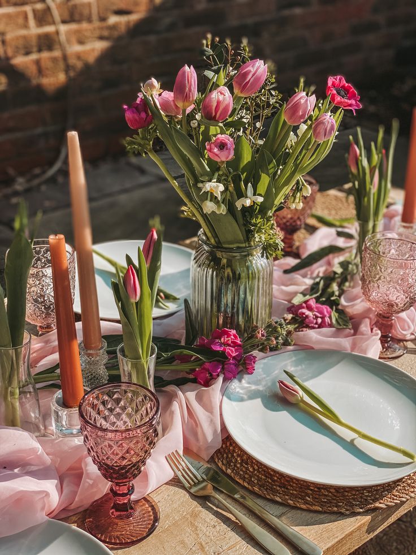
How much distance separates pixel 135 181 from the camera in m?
3.52

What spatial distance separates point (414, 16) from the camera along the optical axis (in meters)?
4.91

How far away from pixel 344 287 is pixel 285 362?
10.8 inches

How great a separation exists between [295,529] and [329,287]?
21.8 inches

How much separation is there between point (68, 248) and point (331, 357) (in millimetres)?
483

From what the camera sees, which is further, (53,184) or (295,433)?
(53,184)

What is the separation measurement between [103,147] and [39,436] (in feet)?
9.94

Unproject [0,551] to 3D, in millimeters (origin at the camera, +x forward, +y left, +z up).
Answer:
(741, 234, -309)

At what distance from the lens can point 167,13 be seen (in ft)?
11.8

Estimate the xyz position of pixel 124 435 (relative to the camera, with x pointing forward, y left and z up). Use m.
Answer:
(0.73, 0.09, -0.18)

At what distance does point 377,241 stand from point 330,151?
270mm

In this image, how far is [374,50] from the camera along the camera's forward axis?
481cm

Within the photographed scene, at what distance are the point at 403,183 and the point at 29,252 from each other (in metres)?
2.63

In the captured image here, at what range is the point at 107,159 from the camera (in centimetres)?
377

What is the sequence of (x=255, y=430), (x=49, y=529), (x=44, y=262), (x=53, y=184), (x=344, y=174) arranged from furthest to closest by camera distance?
1. (x=53, y=184)
2. (x=344, y=174)
3. (x=44, y=262)
4. (x=255, y=430)
5. (x=49, y=529)

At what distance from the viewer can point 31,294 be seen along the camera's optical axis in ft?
3.49

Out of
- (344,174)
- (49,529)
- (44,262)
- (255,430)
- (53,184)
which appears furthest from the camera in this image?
(53,184)

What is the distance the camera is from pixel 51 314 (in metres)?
1.08

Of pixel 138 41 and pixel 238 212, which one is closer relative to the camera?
pixel 238 212

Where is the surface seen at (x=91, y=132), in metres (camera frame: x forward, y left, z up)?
(3.66, 0.65, 0.81)

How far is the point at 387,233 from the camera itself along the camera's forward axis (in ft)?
4.01

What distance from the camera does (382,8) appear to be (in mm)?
4660

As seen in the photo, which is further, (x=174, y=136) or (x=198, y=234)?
(x=198, y=234)
